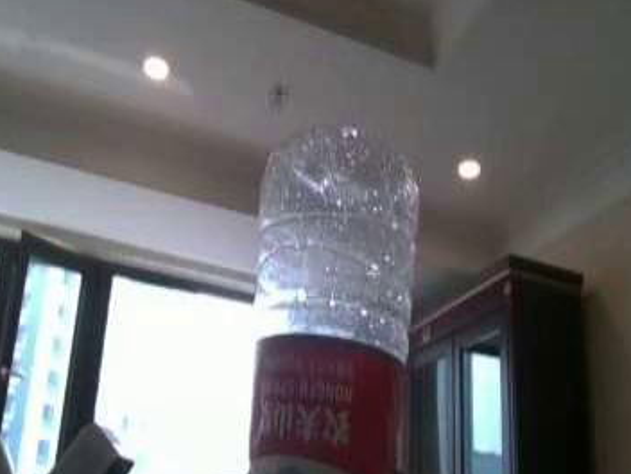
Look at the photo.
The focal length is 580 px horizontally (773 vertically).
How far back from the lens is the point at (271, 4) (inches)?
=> Looks like 75.3 in.
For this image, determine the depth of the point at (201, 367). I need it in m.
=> 3.308 m, roughly.
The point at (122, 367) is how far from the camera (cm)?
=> It's roughly 315.8 cm from the lens.
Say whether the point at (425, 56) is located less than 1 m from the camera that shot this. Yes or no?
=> no
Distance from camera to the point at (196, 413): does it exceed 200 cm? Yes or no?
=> yes
